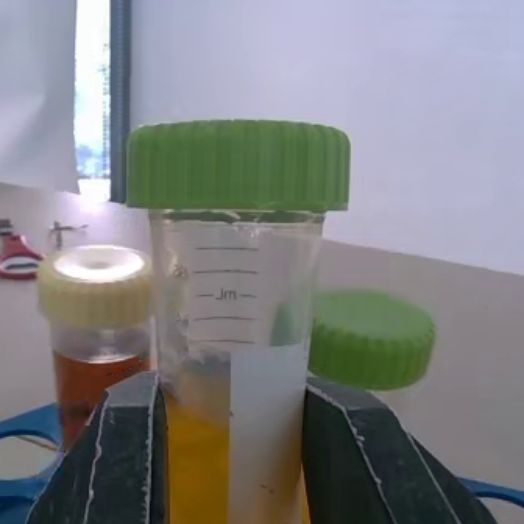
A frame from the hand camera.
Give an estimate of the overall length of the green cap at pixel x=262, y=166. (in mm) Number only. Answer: 31
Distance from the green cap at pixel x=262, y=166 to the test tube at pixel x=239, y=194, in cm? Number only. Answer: 0.5
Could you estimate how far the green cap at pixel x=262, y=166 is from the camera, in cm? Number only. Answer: 7.8
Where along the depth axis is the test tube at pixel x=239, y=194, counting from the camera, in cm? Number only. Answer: 7.9
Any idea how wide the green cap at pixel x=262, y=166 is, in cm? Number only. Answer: 1.1
